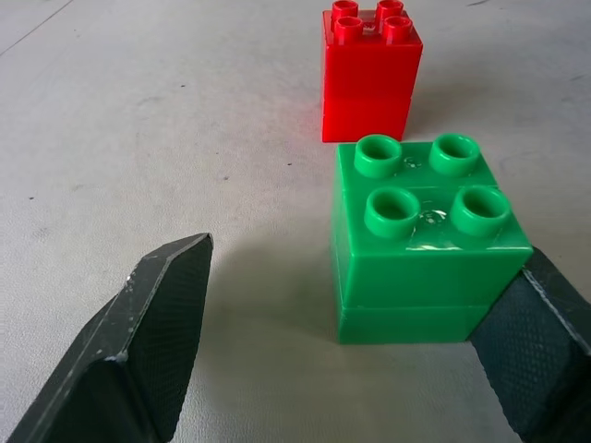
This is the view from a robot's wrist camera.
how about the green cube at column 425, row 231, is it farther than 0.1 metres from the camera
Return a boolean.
False
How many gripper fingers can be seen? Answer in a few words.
Two gripper fingers
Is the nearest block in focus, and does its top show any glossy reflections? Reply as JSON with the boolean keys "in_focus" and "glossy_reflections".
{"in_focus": true, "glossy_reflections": true}
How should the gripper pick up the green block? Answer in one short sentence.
Centre the block between the fingers, then close them gently on its flat sides.
